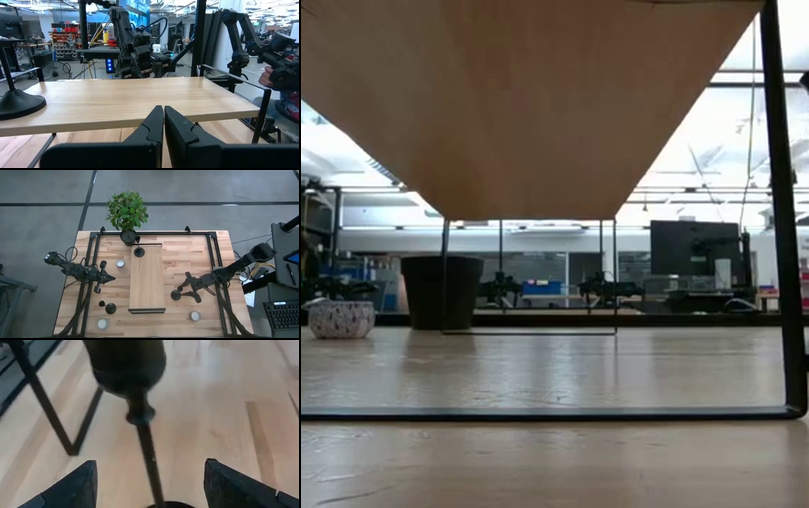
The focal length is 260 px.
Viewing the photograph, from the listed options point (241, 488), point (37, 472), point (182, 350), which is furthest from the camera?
point (182, 350)

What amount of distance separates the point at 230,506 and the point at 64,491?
52 mm

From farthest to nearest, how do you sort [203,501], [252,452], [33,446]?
[33,446] → [252,452] → [203,501]

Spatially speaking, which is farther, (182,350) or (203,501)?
(182,350)

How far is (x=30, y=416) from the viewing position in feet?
1.089

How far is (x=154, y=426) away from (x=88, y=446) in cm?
7.3

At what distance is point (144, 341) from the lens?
70 mm

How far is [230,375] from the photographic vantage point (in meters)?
0.320

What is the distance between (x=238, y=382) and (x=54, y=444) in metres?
0.222

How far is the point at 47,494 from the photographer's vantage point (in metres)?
0.071

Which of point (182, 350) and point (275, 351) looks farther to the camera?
point (182, 350)

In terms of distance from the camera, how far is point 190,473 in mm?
222

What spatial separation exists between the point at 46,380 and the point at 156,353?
0.365 m

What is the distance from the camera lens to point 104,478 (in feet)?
0.769

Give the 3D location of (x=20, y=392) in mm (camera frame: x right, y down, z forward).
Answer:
(-200, -49, 386)

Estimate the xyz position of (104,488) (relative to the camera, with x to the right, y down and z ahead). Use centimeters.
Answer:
(-4.0, 5.8, 22.7)

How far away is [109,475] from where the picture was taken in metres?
0.237

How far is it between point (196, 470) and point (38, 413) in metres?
0.226

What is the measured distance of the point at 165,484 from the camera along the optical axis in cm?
21.8

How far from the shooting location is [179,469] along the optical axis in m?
0.228

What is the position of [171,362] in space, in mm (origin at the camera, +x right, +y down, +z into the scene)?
(30, -87, 371)

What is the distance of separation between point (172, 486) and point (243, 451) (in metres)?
0.071

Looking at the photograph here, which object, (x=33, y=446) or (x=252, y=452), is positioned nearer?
(x=252, y=452)
